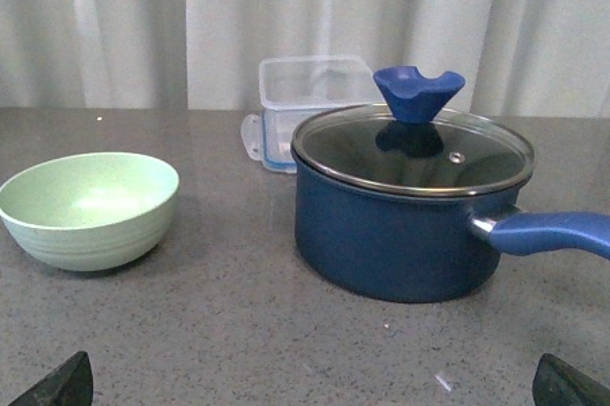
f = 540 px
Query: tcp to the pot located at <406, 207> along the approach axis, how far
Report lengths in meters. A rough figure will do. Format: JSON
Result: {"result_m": 0.22}
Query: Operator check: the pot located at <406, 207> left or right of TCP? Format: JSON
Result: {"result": "right"}
